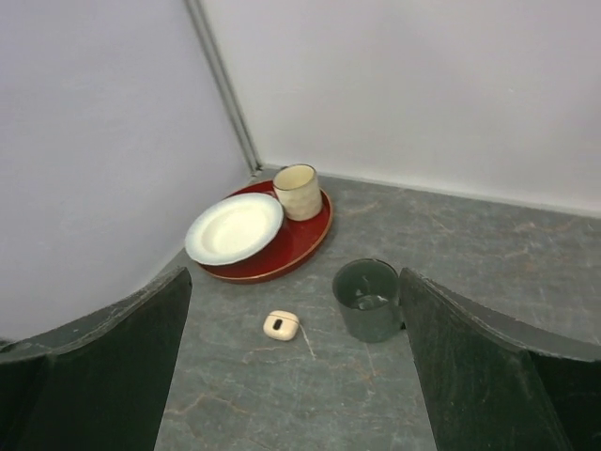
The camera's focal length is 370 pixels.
Q1. What is the distance between the camera and the surface at (x=558, y=237)?
A1. 57.9 cm

Q2. Which is farther out, the surface at (x=395, y=207) or the surface at (x=82, y=438)?
A2. the surface at (x=395, y=207)

Q3. What's the camera's distance to the surface at (x=331, y=310)?
A3. 58.4 cm

Q4. depth check: the surface at (x=285, y=331) vs the surface at (x=495, y=360), which is farther
A4. the surface at (x=285, y=331)

Q5. how far away is the surface at (x=413, y=49) from the camera in this shot
A5. 60.6 cm

